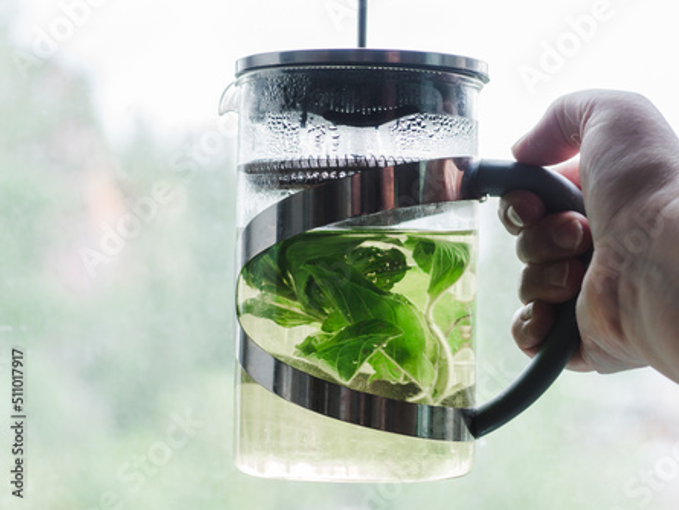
the glass carafe at (359,266)/pixel (264,3) closer to camera = the glass carafe at (359,266)
shallower of the curved handle at (565,319) and pixel (669,96) = the curved handle at (565,319)
straight-line distance the glass carafe at (359,266) to pixel (379,168) = 39 millimetres
the metal band at (330,213) observed depth = 600 millimetres
camera depth of the metal lid at (365,60) = 595 millimetres
depth reading for pixel (354,257) = 602 millimetres
pixel (379,168) depth value = 601 millimetres
